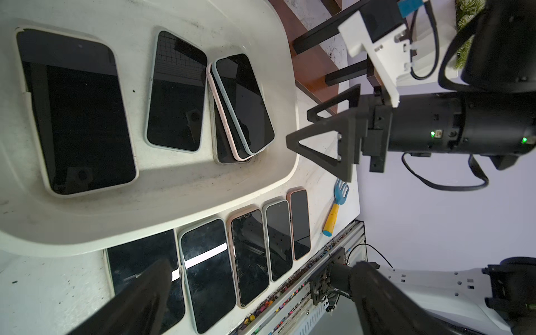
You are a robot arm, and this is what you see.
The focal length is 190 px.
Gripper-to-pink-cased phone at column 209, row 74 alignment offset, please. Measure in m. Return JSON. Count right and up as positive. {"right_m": -0.082, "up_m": 0.073}
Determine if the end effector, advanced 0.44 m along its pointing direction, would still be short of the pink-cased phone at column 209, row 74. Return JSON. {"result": false}
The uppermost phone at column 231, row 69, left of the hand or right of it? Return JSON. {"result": "left"}
